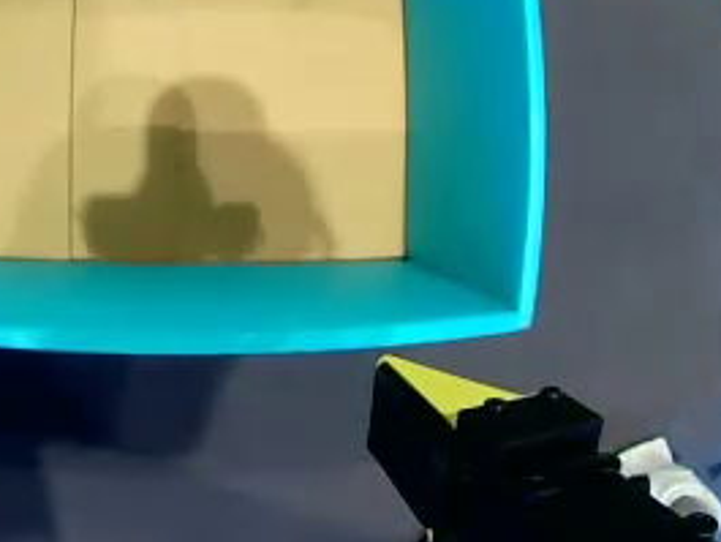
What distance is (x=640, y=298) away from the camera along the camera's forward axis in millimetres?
474

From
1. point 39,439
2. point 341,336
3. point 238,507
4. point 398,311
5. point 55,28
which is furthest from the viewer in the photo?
point 238,507

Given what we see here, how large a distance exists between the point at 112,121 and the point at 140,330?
0.518 feet

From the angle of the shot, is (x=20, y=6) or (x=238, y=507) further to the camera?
(x=238, y=507)

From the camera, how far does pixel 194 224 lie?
0.331 m

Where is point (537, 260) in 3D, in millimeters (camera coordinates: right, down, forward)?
(81, -2, 256)

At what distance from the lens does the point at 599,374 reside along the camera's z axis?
1.553ft

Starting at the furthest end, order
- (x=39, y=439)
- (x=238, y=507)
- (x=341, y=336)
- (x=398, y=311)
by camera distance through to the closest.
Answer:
(x=238, y=507) → (x=39, y=439) → (x=398, y=311) → (x=341, y=336)

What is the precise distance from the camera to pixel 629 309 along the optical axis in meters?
0.471

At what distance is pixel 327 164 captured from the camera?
35.1 centimetres

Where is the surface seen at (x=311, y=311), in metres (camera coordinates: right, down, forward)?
(-0.021, 0.018, 0.252)

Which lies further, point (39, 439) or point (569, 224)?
point (569, 224)

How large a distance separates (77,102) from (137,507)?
280 millimetres

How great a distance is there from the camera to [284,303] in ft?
0.859

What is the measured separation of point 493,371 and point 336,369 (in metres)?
0.127

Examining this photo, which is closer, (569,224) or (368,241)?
(368,241)

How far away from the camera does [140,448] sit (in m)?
0.354

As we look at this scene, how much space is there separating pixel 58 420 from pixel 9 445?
0.042 meters

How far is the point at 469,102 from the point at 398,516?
312 millimetres

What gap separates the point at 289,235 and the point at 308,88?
0.297ft

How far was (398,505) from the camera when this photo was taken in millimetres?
430

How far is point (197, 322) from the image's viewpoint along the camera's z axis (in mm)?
227

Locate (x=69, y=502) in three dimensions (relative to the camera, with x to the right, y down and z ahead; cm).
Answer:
(-18.7, 17.3, 34.7)
